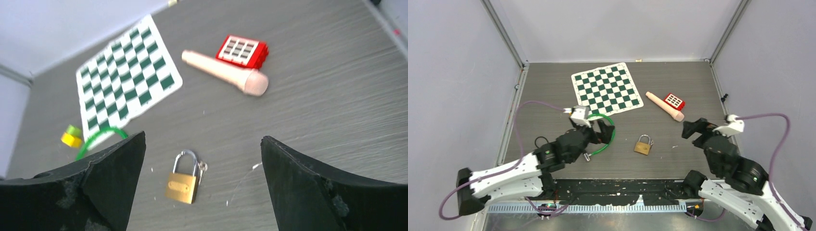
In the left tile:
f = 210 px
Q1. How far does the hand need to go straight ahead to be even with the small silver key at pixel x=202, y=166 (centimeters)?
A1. 10.7 cm forward.

